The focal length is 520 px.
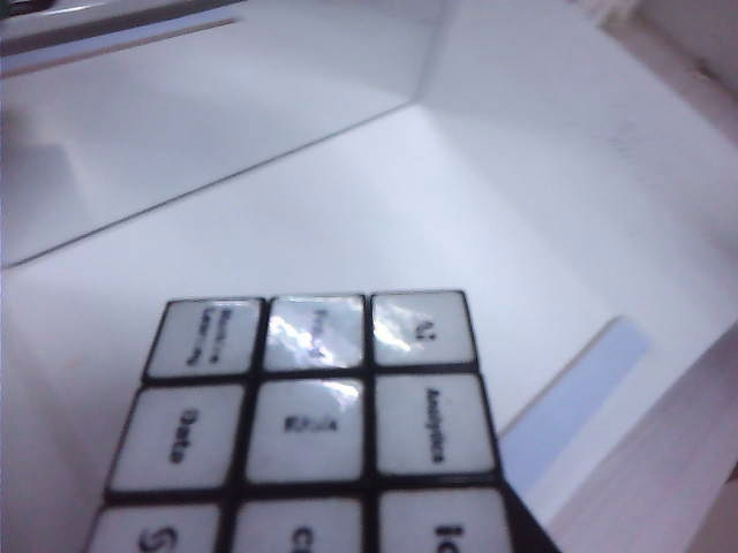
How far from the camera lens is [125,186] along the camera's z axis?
184mm

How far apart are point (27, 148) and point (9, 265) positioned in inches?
1.81

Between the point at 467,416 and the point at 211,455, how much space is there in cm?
3.8

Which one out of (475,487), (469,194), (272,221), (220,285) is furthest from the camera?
(469,194)

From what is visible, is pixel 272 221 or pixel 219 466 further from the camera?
pixel 272 221

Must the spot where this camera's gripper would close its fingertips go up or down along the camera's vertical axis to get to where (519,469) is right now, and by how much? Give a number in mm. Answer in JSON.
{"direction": "down", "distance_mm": 27}

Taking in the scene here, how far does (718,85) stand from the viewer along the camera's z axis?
398mm

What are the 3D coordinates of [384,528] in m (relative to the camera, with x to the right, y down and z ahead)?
(0.001, 0.033, 0.069)

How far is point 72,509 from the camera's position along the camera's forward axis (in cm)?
13.3

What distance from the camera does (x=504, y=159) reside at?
0.265 m

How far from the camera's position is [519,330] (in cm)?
21.0

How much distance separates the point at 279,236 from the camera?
19.7 centimetres

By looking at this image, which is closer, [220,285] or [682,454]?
[220,285]

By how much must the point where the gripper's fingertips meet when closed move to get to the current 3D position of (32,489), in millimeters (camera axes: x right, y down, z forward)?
(-79, 16, 38)

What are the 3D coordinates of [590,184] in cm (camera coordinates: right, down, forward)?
(11.2, -4.9, 27.7)

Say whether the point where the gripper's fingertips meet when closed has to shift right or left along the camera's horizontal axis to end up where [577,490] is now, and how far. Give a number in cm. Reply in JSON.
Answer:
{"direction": "right", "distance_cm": 7.7}

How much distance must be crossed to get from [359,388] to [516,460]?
11.5 cm

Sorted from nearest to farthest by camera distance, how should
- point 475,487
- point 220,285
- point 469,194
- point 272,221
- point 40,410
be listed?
point 475,487
point 40,410
point 220,285
point 272,221
point 469,194

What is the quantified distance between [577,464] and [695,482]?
5.3 cm

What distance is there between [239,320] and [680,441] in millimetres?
190

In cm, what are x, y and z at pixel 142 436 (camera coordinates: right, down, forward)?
(-3.6, 2.4, 8.0)

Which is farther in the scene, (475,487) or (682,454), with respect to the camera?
(682,454)

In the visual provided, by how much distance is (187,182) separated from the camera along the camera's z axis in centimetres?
19.3

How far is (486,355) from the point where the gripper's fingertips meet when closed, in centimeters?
11.5

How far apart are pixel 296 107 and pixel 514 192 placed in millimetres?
110

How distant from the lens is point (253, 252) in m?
0.190

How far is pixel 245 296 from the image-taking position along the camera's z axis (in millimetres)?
179
